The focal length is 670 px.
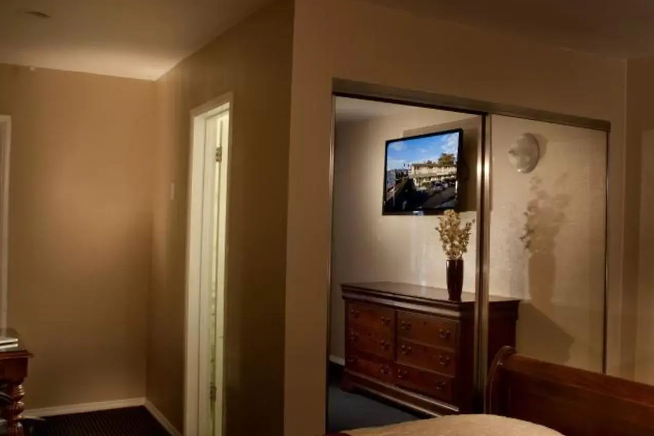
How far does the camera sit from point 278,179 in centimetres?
319

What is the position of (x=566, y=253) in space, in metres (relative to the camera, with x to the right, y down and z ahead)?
(1.43, 0.21, 3.81)

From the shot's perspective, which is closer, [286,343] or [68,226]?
[286,343]

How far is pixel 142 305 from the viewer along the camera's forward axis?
17.7ft

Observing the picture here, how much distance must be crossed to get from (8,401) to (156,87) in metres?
2.76

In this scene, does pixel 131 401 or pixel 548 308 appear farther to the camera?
pixel 131 401

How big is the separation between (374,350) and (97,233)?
2471 mm

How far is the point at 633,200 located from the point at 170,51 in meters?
3.04

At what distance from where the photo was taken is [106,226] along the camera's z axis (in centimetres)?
530

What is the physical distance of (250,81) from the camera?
3.55 meters

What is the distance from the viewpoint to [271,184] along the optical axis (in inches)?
129

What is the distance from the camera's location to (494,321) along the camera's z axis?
3630 millimetres

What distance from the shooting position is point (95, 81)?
5252mm

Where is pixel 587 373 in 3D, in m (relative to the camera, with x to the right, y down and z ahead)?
(0.89, 0.53, 2.15)

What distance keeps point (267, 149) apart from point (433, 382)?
1534 mm

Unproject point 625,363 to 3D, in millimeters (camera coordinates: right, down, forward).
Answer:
(1865, 910, 3914)

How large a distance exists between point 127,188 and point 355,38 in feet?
8.91

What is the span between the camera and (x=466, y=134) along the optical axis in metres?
3.56

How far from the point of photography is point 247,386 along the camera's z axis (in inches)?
138

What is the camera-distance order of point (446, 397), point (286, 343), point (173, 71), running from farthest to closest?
1. point (173, 71)
2. point (446, 397)
3. point (286, 343)

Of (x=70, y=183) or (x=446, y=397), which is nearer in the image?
(x=446, y=397)

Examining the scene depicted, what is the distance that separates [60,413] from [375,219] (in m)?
2.87

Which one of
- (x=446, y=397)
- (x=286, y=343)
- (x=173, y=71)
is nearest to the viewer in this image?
(x=286, y=343)
